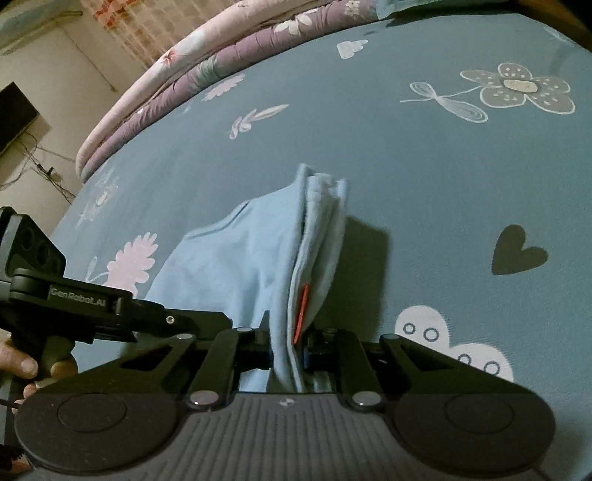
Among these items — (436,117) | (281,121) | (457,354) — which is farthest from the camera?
(281,121)

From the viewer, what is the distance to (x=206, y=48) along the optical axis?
2.257ft

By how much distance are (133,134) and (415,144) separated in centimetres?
114.7

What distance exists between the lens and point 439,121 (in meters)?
0.219

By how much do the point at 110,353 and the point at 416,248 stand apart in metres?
0.329

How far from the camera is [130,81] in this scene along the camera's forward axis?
2072mm

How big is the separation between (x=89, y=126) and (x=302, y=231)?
2.583m

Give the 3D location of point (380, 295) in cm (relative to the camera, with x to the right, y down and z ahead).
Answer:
(5.7, 2.5, 16.4)

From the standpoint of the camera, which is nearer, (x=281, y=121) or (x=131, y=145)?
(x=281, y=121)

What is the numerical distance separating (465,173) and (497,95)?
0.149 metres

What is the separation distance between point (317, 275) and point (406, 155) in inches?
6.30

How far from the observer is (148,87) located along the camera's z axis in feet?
2.663

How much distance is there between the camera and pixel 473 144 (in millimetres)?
187

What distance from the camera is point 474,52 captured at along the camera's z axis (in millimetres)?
264

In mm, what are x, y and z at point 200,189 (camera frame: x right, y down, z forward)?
(-118, -89, 354)

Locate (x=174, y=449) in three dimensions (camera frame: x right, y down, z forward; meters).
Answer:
(-0.021, 0.036, 0.039)

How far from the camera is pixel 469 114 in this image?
206 millimetres

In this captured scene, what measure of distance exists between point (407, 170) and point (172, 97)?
95.2 cm

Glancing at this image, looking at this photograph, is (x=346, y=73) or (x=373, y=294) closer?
(x=373, y=294)

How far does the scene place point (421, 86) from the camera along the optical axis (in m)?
0.265

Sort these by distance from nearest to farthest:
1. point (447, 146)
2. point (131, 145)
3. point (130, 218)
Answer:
point (447, 146) → point (130, 218) → point (131, 145)

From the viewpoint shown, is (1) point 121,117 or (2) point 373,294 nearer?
(2) point 373,294

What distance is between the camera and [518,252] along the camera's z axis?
0.420 feet
